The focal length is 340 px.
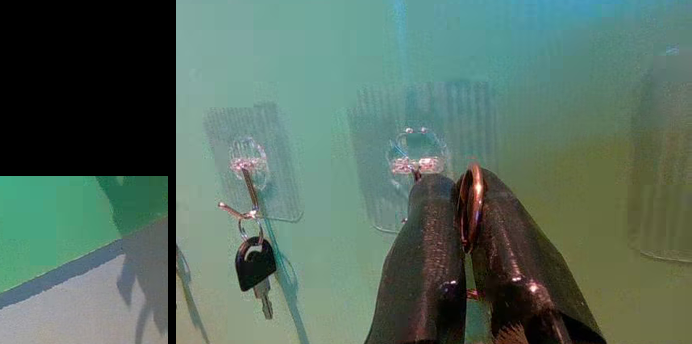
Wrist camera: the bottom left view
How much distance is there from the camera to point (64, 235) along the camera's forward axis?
0.341 metres

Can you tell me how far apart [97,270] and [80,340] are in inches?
4.25

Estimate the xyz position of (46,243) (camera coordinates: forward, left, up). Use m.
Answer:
(0.335, 0.037, 0.017)

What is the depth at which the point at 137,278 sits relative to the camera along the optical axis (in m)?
0.446

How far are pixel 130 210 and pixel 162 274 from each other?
0.137 meters

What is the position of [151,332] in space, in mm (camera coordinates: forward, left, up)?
(526, -101, -108)

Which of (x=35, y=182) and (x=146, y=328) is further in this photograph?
(x=146, y=328)

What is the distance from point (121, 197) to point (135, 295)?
16.0 centimetres

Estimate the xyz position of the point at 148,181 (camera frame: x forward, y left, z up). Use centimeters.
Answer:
(35.7, -6.8, 8.4)

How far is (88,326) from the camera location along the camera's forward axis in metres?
0.447

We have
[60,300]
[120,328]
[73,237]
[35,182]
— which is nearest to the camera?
[35,182]

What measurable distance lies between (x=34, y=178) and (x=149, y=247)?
0.192 meters

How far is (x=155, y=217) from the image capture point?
0.390 m

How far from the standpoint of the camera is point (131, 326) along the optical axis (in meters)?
0.493

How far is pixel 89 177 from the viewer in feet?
1.046

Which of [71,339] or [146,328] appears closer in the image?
[71,339]

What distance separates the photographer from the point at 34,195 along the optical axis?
11.81 inches

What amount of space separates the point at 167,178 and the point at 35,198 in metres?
0.155

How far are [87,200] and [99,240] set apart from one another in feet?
0.176

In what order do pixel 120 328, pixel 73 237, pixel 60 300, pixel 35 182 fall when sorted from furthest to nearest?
pixel 120 328, pixel 60 300, pixel 73 237, pixel 35 182

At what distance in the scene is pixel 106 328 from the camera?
46.8 centimetres

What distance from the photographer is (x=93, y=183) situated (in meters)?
0.324

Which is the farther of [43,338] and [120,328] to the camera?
[120,328]
